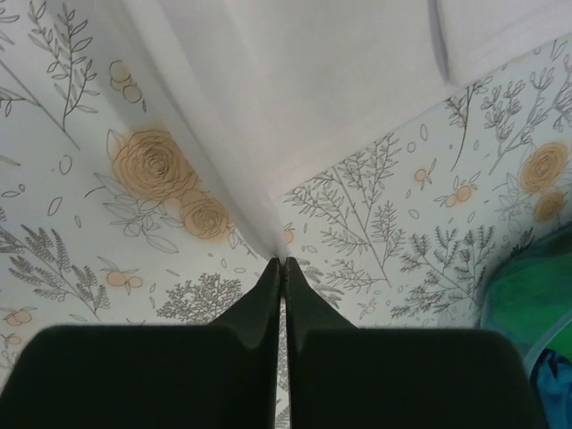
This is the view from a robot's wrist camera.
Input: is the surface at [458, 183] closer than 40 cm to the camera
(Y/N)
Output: Y.
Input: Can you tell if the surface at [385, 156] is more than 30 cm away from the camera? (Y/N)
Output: N.
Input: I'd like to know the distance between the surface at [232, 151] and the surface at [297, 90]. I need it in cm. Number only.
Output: 4.6
